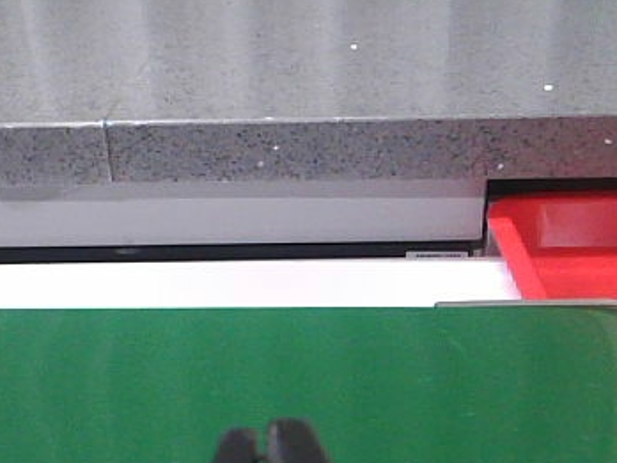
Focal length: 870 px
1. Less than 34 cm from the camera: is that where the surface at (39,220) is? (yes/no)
no
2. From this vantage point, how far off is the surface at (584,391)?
Estimated at 31.0 cm.
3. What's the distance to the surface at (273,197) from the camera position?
The depth is 53.9 cm.
